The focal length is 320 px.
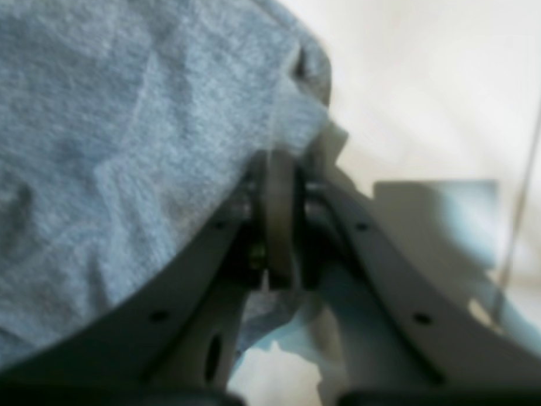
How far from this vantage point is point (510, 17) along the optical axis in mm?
96

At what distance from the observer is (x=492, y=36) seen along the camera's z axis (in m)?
0.099

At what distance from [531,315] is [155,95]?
170mm

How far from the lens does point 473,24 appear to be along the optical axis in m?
0.101

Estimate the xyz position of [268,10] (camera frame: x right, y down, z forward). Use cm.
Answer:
(-0.1, -7.4, 12.3)

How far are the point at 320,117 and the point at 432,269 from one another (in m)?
0.073

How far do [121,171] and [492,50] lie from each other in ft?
0.508

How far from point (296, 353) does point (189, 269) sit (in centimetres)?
11.0

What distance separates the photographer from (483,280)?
0.113 meters

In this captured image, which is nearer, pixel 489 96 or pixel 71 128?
pixel 489 96

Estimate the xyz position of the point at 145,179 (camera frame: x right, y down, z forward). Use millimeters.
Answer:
(-55, -11, 147)

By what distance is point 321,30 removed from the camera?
0.402 feet

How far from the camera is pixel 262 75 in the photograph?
4.84 inches

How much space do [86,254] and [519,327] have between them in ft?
0.633

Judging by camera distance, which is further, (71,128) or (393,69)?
(71,128)

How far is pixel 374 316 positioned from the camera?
0.204 feet

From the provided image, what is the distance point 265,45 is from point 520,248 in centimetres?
11.8

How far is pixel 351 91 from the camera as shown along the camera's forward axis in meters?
0.122

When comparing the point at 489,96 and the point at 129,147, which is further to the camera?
the point at 129,147

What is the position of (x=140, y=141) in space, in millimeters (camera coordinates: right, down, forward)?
(-58, -28, 148)

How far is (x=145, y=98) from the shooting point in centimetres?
14.3
